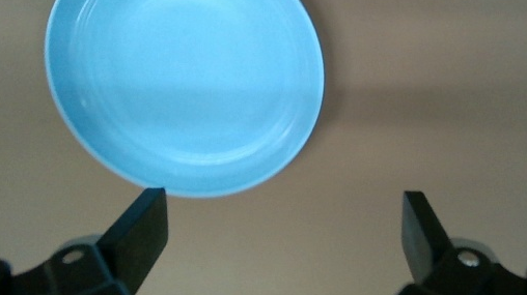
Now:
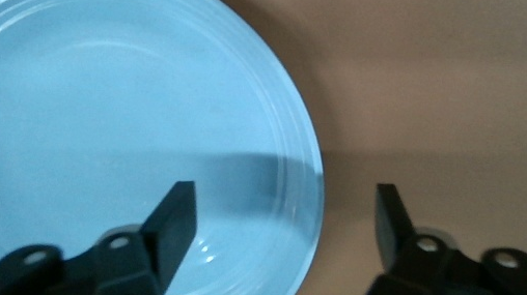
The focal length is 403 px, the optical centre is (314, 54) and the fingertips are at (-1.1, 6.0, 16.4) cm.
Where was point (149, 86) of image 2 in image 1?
[217, 20]
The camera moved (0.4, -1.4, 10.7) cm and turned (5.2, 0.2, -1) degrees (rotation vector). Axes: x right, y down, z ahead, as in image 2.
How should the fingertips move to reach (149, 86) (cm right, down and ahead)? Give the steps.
Match in image 1: (217, 20)
Lens distortion: small
With the camera's turn undone = (217, 20) rotated by (-5.2, -0.2, 1) degrees = (216, 55)
Parallax in x = 216 - 149 = 67 px
Pixels from centre = 216 - 314 = -98 px
Depth = (focal length · move right - pixels from centre · move ahead) / parallax = (403 · 0.4 - (-98) · 10.7) / 67 = (161.2 - (-1048.6)) / 67 = 1209.8 / 67 = 18.1 cm
Right of the camera = (x - centre x) · depth / focal length = (149 - 314) · 18.1 / 403 = -7.4 cm
Down from the camera = (y - centre y) · depth / focal length = (86 - 54) · 18.1 / 403 = 1.4 cm
Offset = (right, down, depth) - fingertips = (-7.4, 1.4, 18.1) - (-1.1, 6.0, 16.4) = (-6.3, -4.6, 1.7) cm
Would the fingertips close on that exact spot? no
